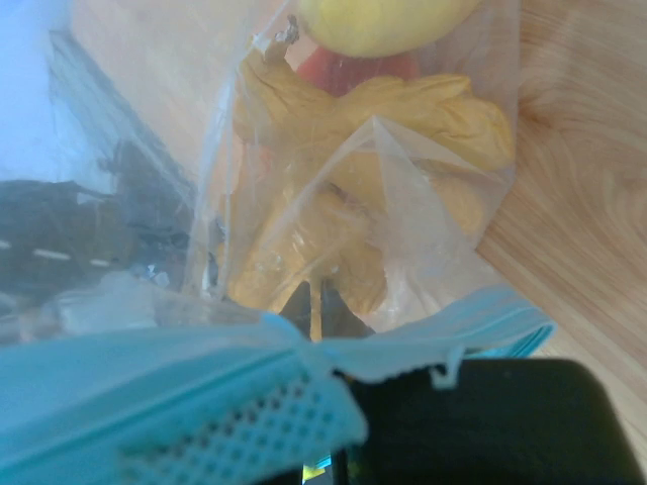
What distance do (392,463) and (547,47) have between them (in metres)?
0.148

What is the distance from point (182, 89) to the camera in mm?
301

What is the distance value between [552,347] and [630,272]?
4.0cm

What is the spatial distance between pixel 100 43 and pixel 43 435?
1.523ft

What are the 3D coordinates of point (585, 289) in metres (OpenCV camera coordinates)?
(0.096, 0.018, 0.139)

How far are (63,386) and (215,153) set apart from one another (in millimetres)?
268

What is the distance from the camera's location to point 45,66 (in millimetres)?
462

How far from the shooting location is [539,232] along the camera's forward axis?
0.146 m

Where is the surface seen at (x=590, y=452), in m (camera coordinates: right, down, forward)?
(0.021, 0.016, 0.030)

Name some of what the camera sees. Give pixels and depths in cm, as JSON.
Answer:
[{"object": "toy food", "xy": [344, 223], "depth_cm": 14.8}]

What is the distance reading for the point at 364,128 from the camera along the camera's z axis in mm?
141

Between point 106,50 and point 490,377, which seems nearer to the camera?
point 490,377

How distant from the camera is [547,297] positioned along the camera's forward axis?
14.9 centimetres

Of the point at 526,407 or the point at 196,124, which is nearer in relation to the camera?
the point at 526,407

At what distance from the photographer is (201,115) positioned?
0.290m

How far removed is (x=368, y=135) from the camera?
14.1cm

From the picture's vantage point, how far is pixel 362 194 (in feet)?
0.478
